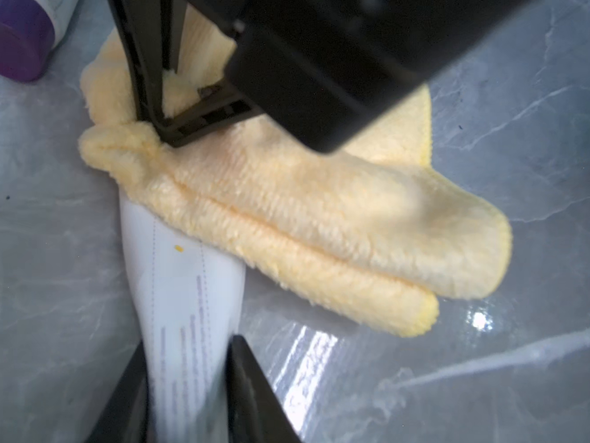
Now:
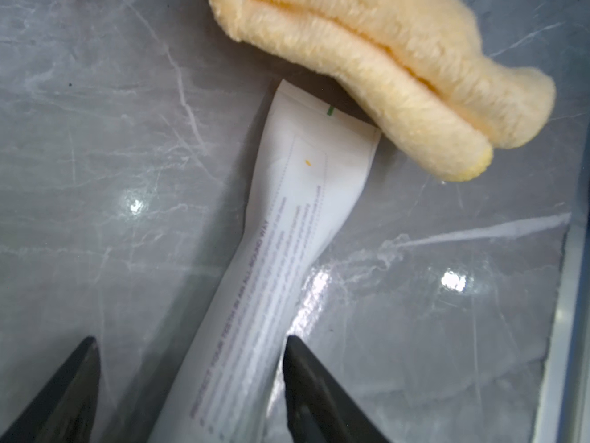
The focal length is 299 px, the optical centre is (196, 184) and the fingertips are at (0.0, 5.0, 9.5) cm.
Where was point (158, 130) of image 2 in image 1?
[107, 248]
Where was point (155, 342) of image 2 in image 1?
out of view
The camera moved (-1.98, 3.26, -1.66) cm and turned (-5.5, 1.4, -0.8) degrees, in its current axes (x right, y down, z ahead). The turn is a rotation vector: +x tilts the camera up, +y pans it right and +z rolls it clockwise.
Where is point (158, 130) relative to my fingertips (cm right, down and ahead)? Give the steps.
In image 1: (107, 248)
Lens distortion: small, but non-square pixels can throw off triangulation
Depth ≈ 12.7 cm
Right of the camera ≈ -1.6 cm
Down from the camera ≈ -2.1 cm
Offset = (right, down, depth) − fingertips = (-1.6, -2.1, 12.7) − (0.0, 5.0, 9.5) = (-1.6, -7.1, 3.2) cm
Between the fingers? no
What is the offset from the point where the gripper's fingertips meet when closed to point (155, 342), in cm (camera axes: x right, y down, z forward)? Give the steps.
In image 1: out of view, so can't triangulate
Depth ≈ 10.2 cm
Right of the camera ≈ -1.4 cm
Down from the camera ≈ 5.1 cm
Offset = (right, down, depth) − fingertips = (-1.4, 5.1, 10.2) − (0.0, 5.0, 9.5) = (-1.4, 0.1, 0.7) cm
Between the fingers? maybe
